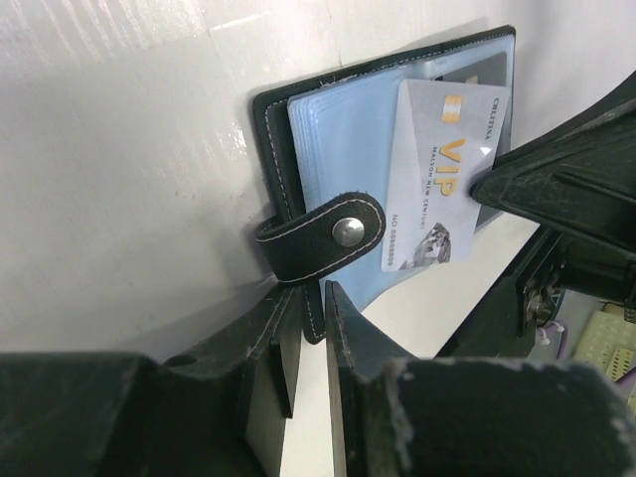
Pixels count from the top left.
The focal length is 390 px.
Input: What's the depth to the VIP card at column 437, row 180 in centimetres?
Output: 17.4cm
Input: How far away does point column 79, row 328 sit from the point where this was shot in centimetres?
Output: 10.2cm
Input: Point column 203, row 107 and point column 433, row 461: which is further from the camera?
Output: Point column 203, row 107
